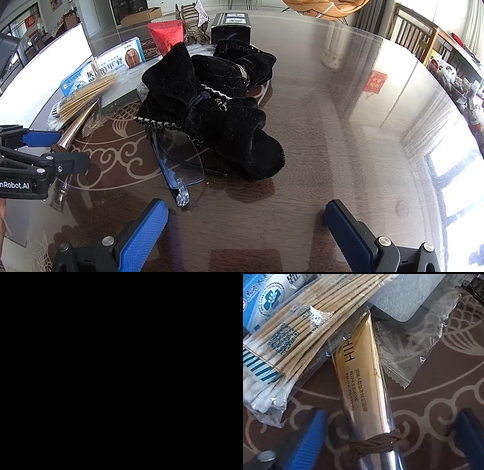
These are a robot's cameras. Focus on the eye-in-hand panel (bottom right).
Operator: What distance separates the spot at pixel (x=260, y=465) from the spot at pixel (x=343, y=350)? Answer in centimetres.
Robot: 8.6
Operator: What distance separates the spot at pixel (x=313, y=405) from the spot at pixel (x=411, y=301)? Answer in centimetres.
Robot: 9.6
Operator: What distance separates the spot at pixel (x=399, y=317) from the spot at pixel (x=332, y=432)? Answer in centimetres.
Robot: 8.6
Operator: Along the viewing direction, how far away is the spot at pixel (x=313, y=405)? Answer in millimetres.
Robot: 142
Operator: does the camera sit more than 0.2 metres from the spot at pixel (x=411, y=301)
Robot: no
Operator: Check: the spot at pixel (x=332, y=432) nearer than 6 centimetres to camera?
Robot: no
